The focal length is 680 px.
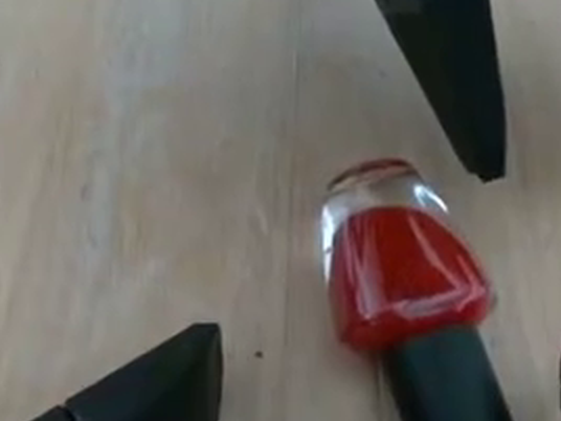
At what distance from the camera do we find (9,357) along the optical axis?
0.358 ft

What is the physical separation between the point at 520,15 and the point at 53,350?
0.416 ft

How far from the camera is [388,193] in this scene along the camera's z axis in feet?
0.386

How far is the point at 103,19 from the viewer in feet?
0.496

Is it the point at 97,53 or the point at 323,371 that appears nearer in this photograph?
the point at 323,371

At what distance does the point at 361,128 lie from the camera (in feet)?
0.453

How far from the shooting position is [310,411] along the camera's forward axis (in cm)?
10.6

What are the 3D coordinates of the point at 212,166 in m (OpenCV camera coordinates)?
(-0.013, -0.008, 0.131)

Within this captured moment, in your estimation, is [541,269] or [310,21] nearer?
[541,269]

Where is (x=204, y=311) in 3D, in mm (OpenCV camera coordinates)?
(-13, 17, 115)

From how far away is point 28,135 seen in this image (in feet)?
0.437

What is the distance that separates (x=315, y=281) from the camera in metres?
0.119

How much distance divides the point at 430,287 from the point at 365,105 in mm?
51

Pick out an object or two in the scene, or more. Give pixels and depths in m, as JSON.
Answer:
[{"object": "red nail polish bottle", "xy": [413, 323], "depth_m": 0.103}]

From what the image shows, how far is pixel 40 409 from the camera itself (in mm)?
105

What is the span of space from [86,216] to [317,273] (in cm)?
4.3
